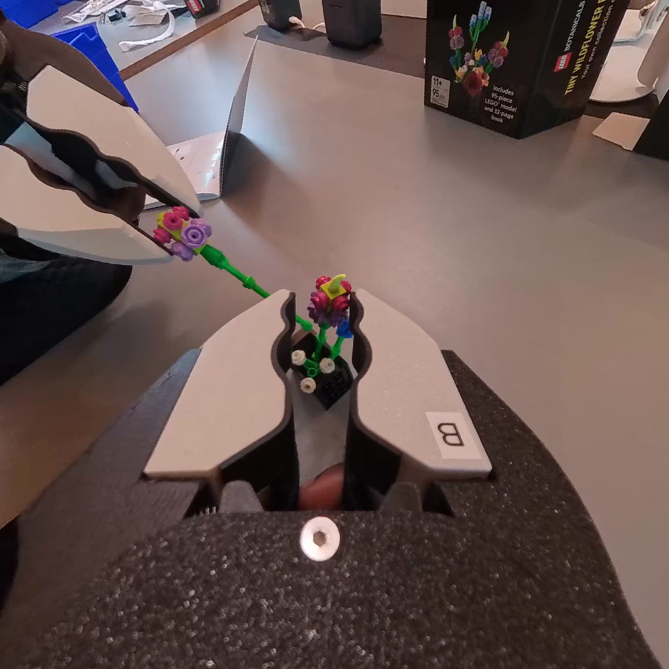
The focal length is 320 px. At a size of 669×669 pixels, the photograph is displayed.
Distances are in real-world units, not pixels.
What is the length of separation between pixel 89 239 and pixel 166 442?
105 mm

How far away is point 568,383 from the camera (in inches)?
6.94

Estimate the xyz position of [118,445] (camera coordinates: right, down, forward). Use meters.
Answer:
(-0.045, 0.023, 0.068)

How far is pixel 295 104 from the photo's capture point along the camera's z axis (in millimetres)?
380

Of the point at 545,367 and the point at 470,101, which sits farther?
the point at 470,101

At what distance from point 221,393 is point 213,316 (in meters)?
0.181

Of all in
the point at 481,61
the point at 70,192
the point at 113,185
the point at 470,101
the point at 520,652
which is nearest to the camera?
the point at 520,652

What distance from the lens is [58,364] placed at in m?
0.253

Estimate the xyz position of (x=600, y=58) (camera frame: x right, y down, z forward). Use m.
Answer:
(0.196, -0.206, 0.232)

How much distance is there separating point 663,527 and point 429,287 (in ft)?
0.507

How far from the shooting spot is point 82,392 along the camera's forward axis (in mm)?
235

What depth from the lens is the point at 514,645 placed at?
4.4 cm

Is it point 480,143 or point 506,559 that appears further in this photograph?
point 480,143

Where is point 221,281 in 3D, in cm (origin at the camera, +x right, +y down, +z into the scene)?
(-9.3, -4.5, 26.2)

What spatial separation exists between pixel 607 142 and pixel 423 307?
0.686 feet

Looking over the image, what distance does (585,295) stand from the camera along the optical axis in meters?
0.197

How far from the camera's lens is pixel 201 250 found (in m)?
0.138

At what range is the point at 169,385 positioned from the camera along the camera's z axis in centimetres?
8.2

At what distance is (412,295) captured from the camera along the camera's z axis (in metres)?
0.220

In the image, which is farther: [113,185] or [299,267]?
[299,267]

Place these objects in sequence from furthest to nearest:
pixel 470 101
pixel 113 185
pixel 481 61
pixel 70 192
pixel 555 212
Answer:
pixel 470 101 → pixel 481 61 → pixel 555 212 → pixel 113 185 → pixel 70 192

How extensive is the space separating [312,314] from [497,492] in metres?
0.101

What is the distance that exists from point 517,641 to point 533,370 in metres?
0.165
